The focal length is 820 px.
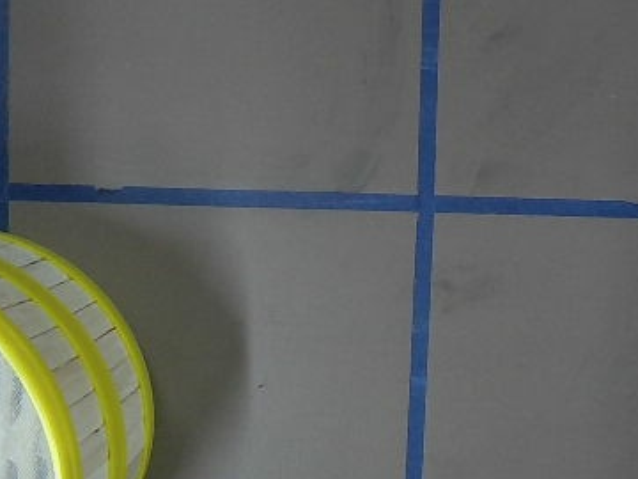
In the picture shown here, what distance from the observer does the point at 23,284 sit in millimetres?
416

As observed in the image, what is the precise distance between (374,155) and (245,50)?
0.307ft

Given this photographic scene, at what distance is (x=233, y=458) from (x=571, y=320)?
21.4cm

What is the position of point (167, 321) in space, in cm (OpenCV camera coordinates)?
(-8.7, 4.8, 48.5)

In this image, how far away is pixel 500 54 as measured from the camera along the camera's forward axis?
456 millimetres

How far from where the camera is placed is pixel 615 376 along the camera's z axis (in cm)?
46.7

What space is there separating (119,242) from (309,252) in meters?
0.109

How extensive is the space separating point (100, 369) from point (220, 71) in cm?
17.5

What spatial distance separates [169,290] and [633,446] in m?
0.287

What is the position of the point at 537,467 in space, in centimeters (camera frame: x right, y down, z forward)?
(12.9, 13.5, 47.6)

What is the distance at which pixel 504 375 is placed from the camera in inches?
18.60

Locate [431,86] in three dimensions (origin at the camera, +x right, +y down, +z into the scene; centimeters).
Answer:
(6.4, -8.7, 46.1)

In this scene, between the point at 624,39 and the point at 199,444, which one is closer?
the point at 624,39

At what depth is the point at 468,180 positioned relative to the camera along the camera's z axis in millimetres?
464

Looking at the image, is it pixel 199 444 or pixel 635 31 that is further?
pixel 199 444

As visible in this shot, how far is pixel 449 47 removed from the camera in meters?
0.458

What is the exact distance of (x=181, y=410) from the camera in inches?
19.25

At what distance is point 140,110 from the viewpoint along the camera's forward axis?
0.475 metres

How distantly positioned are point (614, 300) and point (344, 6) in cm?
22.9

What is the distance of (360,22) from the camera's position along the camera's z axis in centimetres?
46.1
